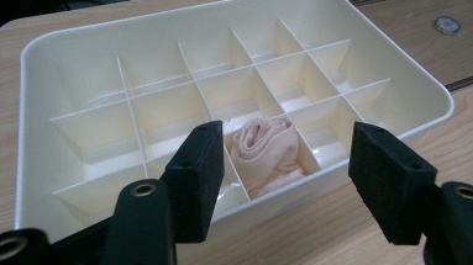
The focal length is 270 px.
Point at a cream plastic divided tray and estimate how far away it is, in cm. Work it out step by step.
Position in the image: (37, 77)
Opposite edges: (18, 156), (435, 79)
Size in the image = √((435 − 18)² + (156 − 79)²) = 424 px
Actual size ≈ 29.8 cm
Distance from the camera = focal length × actual size ÷ size in the image = 270 × 29.8 ÷ 424 = 19.0 cm
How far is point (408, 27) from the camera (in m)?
0.391
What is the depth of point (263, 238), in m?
0.213
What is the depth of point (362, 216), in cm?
22.8
